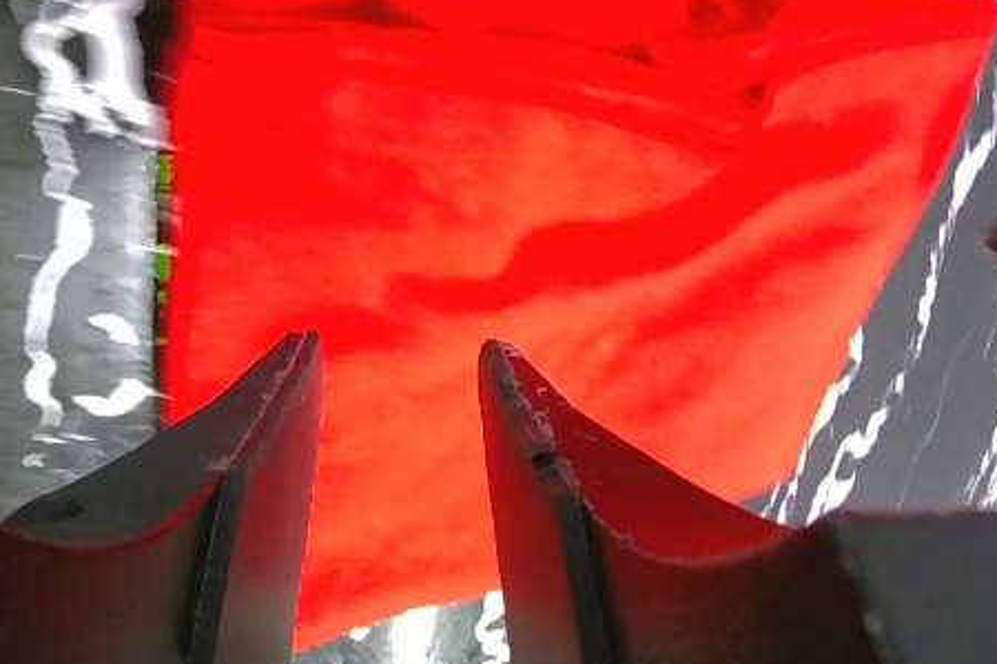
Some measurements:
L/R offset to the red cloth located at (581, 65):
Right 4.3 centimetres
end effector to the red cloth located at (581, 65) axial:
9.0 centimetres
